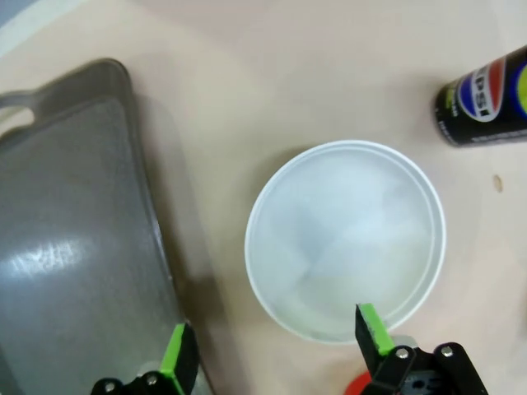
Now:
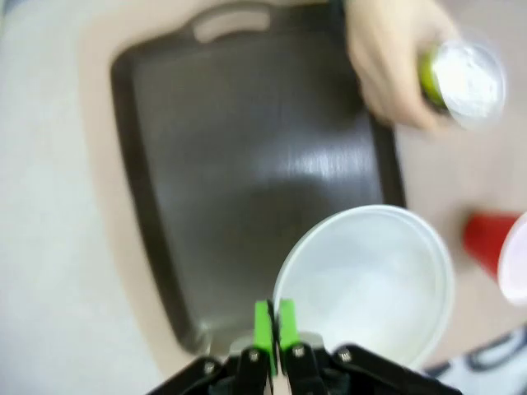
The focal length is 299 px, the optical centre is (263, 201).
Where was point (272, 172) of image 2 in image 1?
[60, 317]
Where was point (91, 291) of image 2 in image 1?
out of view
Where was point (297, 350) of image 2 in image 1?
on the gripper
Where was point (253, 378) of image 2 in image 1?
on the gripper
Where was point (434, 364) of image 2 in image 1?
out of view
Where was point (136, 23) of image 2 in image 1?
out of view
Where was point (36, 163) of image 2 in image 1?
out of view
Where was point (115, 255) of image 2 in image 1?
out of view
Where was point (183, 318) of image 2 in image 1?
out of view
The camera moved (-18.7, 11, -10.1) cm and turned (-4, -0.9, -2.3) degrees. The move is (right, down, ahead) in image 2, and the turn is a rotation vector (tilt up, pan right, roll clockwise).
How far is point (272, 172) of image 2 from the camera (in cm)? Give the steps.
Match in image 1: (60, 317)
Lens distortion: too large to triangulate
Estimated depth ≈ 31.5 cm
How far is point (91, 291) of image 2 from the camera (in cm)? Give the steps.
Match in image 1: out of view, so can't triangulate
Estimated depth ≈ 35.5 cm
